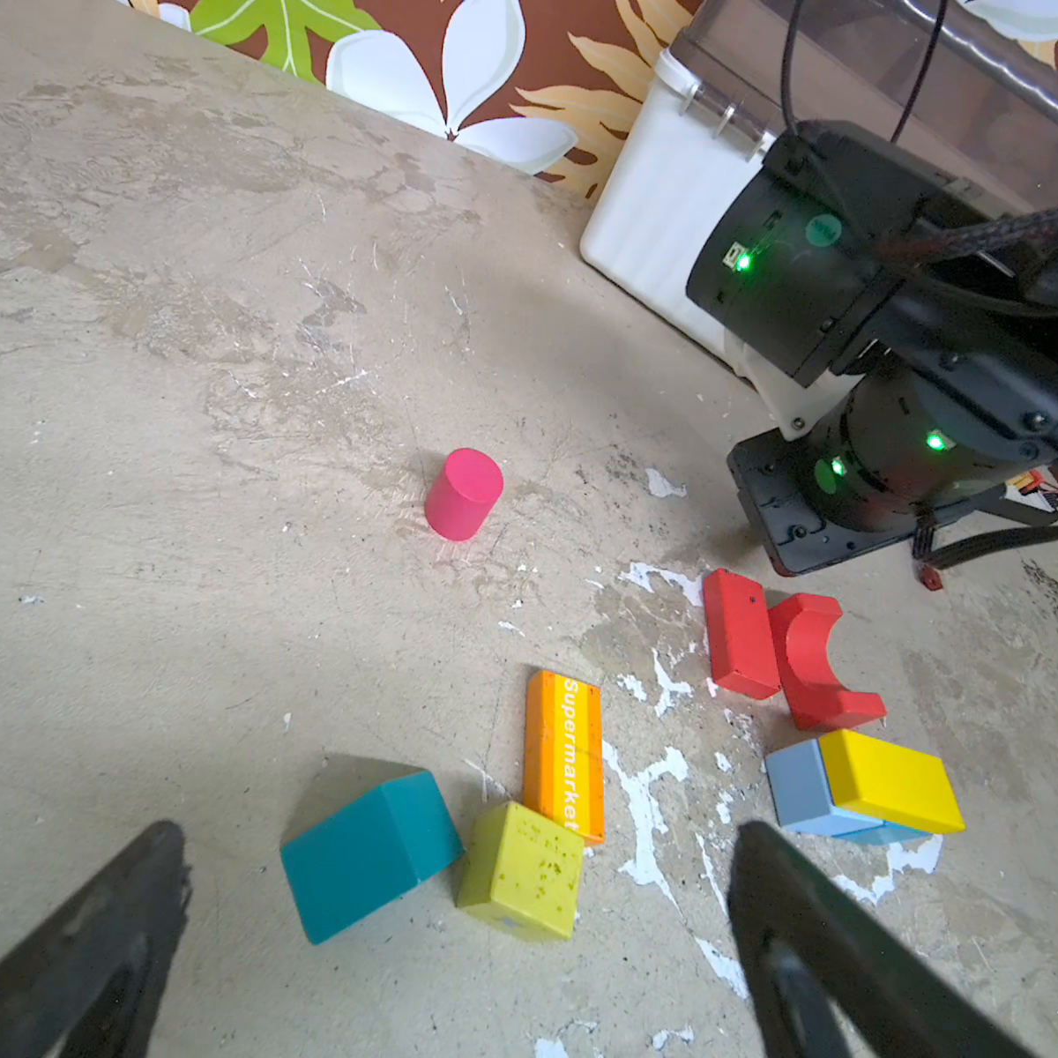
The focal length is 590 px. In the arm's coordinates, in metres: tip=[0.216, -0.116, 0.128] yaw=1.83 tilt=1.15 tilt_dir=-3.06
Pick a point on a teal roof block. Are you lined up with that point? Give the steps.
Teal roof block: pixel (367, 865)
Spot straight below the gripper: (310, 934)
Offset right in the picture ≈ 0.012 m
Offset up in the picture ≈ 0.017 m
Picture right, in the arm's axes = (cos(yaw), sin(yaw)) = (cos(1.83), sin(1.83)) = (-0.256, 0.967)
Picture up, in the arm's axes = (-sin(yaw), cos(yaw)) = (-0.967, -0.256)
Move = offset right · picture right + offset up · picture up = 0.012 · (-0.256, 0.967) + 0.017 · (-0.967, -0.256) = (-0.020, 0.007) m
Goal = tip + move = (0.216, -0.116) + (-0.020, 0.007) = (0.196, -0.109) m
Length of the move = √((-0.020)² + 0.007²) = 0.021 m
Lined up (within 0.02 m)? 0.021 ≥ 0.02, so no
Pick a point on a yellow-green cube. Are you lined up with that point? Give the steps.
Yellow-green cube: pixel (521, 871)
Spot straight below the gripper: (310, 934)
Offset right in the picture ≈ 0.059 m
Offset up in the picture ≈ 0.015 m
Picture right, in the arm's axes = (cos(yaw), sin(yaw)) = (cos(1.83), sin(1.83)) = (-0.256, 0.967)
Picture up, in the arm's axes = (-sin(yaw), cos(yaw)) = (-0.967, -0.256)
Move = offset right · picture right + offset up · picture up = 0.059 · (-0.256, 0.967) + 0.015 · (-0.967, -0.256) = (-0.030, 0.053) m
Goal = tip + move = (0.216, -0.116) + (-0.030, 0.053) = (0.186, -0.063) m
Length of the move = √((-0.030)² + 0.053²) = 0.061 m
Lined up (within 0.02 m)? 0.061 ≥ 0.02, so no
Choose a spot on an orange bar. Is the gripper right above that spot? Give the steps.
Orange bar: pixel (565, 750)
Spot straight below the gripper: (310, 934)
Offset right in the picture ≈ 0.089 m
Offset up in the picture ≈ 0.058 m
Picture right, in the arm's axes = (cos(yaw), sin(yaw)) = (cos(1.83), sin(1.83)) = (-0.256, 0.967)
Picture up, in the arm's axes = (-sin(yaw), cos(yaw)) = (-0.967, -0.256)
Move = offset right · picture right + offset up · picture up = 0.089 · (-0.256, 0.967) + 0.058 · (-0.967, -0.256) = (-0.079, 0.071) m
Goal = tip + move = (0.216, -0.116) + (-0.079, 0.071) = (0.137, -0.045) m
Length of the move = √((-0.079)² + 0.071²) = 0.106 m
Lined up (within 0.02 m)? 0.106 ≥ 0.02, so no
